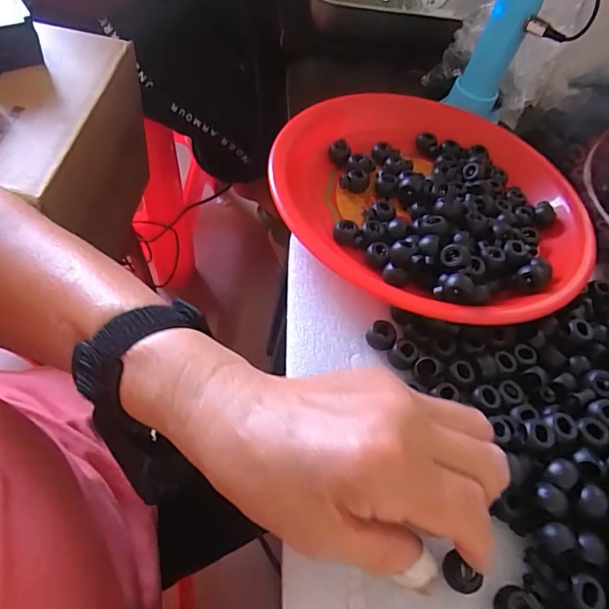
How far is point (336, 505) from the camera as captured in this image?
0.179 m

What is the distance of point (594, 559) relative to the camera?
0.230 m

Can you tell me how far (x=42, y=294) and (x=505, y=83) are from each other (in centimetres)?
40.1

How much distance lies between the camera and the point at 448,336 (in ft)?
0.952

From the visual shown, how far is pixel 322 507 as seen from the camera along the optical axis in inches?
7.11

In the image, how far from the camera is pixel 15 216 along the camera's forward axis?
27.3 centimetres

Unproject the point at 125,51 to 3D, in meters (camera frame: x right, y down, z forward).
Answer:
(-0.211, -0.298, 0.547)

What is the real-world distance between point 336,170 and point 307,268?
0.104 metres

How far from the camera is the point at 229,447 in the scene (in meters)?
0.195

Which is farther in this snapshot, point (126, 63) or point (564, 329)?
point (126, 63)

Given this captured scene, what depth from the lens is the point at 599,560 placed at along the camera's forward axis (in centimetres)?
23.0

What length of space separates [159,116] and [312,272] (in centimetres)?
58.0

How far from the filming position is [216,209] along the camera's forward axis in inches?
51.01

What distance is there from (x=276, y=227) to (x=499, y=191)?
94.1cm

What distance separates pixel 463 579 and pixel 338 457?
0.342ft

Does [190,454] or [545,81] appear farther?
[545,81]

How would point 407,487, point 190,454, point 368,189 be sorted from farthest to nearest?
1. point 368,189
2. point 190,454
3. point 407,487

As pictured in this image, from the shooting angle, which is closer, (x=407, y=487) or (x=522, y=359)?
(x=407, y=487)

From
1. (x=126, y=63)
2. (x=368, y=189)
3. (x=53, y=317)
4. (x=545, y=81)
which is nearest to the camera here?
(x=53, y=317)

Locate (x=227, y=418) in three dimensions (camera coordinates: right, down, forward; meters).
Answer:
(-0.032, 0.047, 0.201)

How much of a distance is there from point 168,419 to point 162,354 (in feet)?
0.099

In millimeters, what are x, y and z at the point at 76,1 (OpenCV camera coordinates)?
(-329, -436, 664)

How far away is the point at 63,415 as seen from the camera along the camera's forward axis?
1.248 feet
